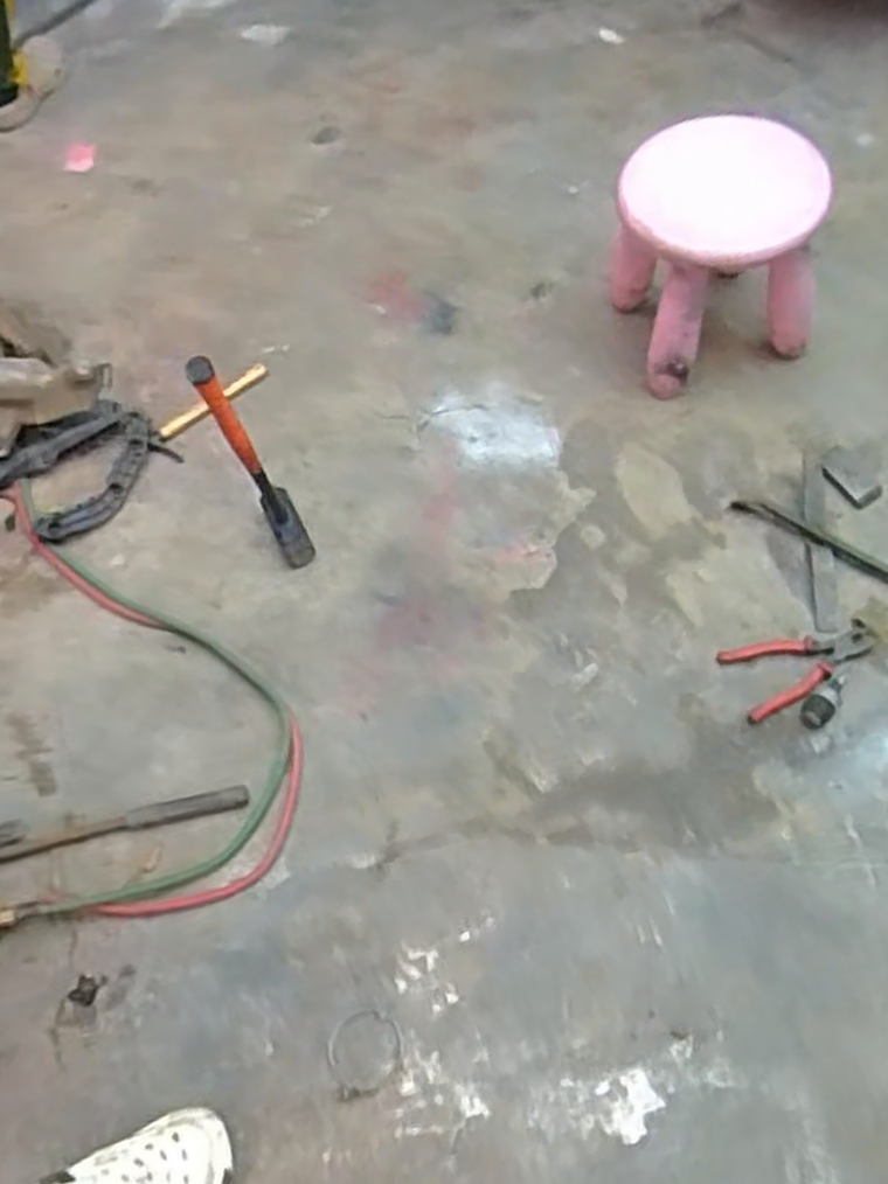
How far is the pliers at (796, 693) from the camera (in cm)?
125.3
